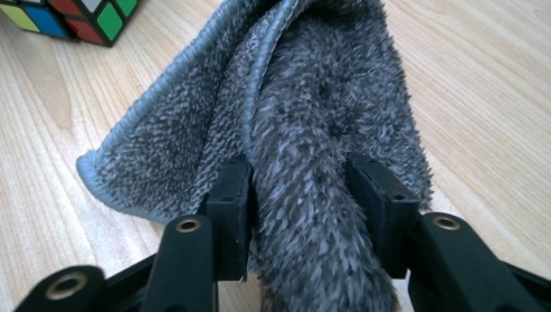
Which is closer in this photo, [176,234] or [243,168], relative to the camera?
[176,234]

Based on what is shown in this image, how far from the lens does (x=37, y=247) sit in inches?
4.32

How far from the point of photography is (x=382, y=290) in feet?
0.20

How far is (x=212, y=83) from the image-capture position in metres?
0.12

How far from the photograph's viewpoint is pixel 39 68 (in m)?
0.15

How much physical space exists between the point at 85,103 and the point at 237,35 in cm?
9.1

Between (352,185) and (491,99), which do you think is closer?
(352,185)

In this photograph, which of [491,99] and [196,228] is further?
[491,99]

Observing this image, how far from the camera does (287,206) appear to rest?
7.3 centimetres

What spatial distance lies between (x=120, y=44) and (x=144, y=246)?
0.387 feet

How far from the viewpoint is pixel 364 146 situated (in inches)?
4.64

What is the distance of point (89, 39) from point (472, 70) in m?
0.22

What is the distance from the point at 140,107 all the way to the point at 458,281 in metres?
0.10

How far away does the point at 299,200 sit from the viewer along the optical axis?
7.3cm

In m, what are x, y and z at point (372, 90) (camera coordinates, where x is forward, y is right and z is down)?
(0.125, 0.043, -0.029)

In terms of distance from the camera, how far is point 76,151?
0.13 m

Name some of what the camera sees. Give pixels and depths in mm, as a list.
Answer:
- bunched grey towel (306,122): 86 mm
- cube (72,16): 141 mm

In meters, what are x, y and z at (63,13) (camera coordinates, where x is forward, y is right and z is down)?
(0.142, -0.107, -0.072)
